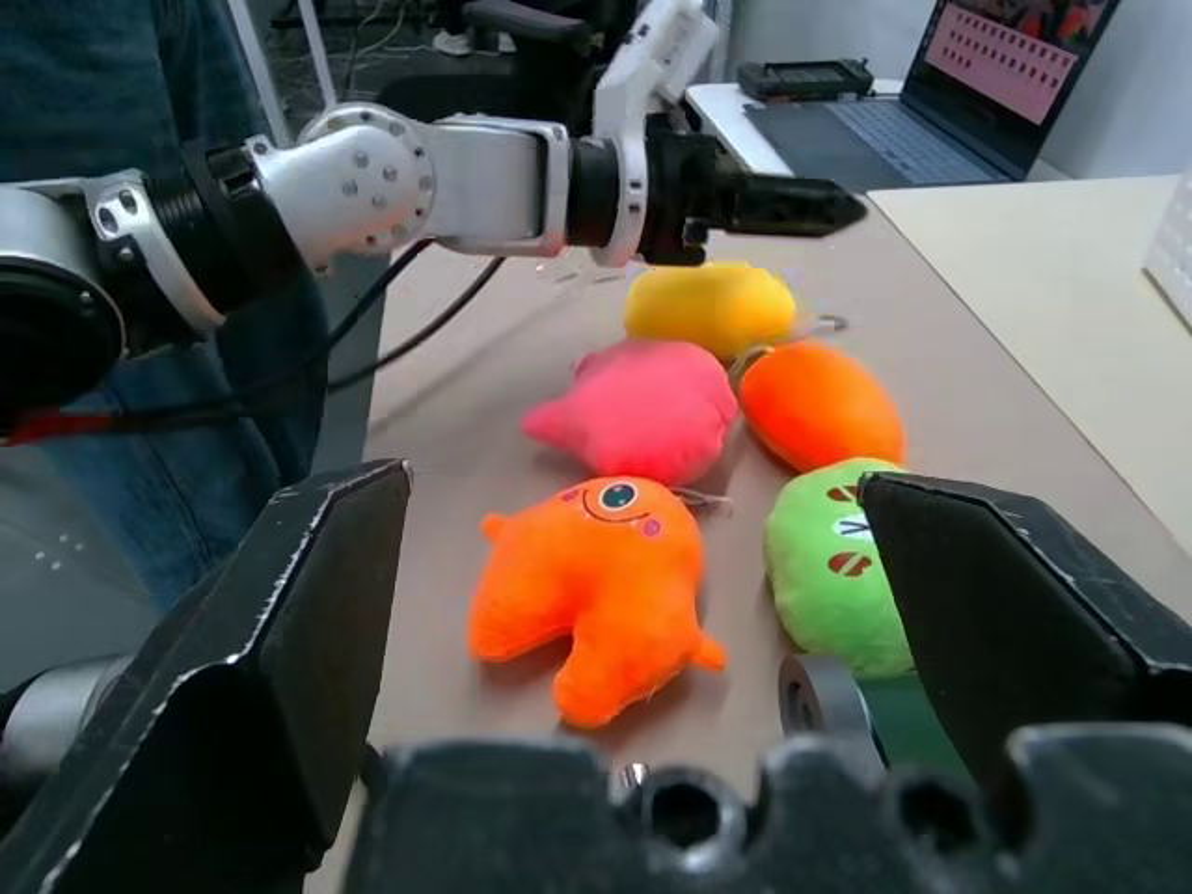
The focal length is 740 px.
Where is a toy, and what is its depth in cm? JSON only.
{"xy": [598, 563], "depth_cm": 27.8}
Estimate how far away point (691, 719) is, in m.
0.270
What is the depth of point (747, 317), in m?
0.409
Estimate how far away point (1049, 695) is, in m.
0.067
